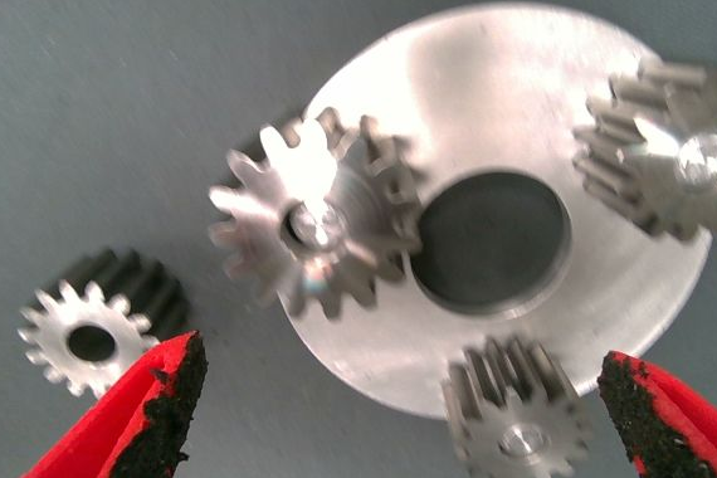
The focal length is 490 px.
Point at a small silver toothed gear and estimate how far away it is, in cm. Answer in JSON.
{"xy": [520, 428], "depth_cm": 14.9}
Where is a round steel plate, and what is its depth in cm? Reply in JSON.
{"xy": [483, 87], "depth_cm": 13.6}
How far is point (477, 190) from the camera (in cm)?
15.1
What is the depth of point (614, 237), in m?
0.154
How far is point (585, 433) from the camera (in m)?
0.150
